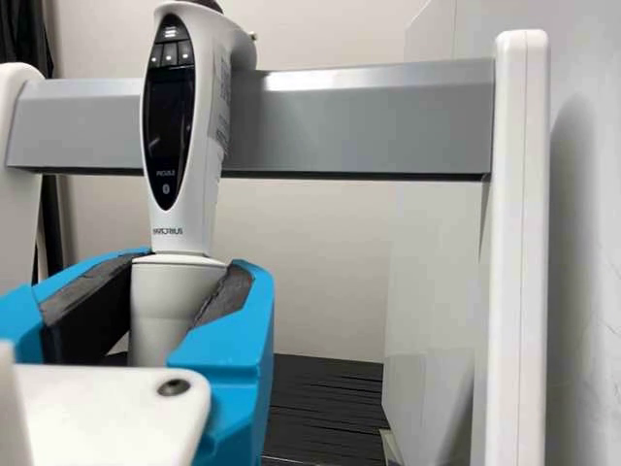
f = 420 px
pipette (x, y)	(184, 146)
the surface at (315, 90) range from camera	195 mm
